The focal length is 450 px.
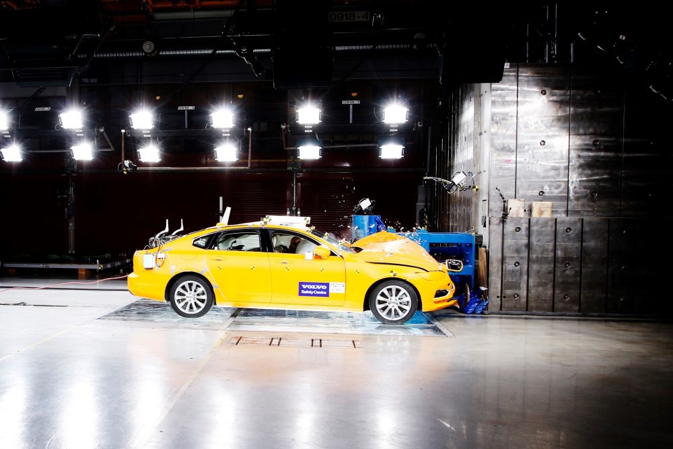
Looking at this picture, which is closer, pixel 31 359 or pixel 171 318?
pixel 31 359

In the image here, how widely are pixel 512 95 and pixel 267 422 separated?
7.23 metres

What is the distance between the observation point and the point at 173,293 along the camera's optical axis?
7191mm

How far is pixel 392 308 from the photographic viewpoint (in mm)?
7020

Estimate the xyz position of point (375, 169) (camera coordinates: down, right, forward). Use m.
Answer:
(-1.78, 1.27, 14.38)

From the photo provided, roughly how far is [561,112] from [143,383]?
811cm

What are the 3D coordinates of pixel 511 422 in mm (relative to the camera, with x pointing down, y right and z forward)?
(1714, 1518, 3869)

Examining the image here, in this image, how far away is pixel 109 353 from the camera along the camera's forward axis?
5.49 meters

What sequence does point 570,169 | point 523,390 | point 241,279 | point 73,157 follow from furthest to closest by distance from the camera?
point 73,157 > point 570,169 > point 241,279 > point 523,390

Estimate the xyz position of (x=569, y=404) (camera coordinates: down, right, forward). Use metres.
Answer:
(1.72, 2.23, 4.28)

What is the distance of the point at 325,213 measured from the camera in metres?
14.8

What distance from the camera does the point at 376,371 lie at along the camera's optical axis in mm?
5031

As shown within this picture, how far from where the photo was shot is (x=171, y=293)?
7.21 meters

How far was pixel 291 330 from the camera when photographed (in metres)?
6.74

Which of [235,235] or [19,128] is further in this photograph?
[19,128]

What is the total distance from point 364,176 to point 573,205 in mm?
7222

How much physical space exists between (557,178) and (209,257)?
6445 mm

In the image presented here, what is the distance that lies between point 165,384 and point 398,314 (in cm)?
372

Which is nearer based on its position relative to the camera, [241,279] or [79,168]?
[241,279]

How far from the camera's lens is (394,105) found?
37.8 ft

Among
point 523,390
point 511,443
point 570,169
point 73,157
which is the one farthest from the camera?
point 73,157

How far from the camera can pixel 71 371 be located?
192 inches

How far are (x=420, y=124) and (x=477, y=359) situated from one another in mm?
8459
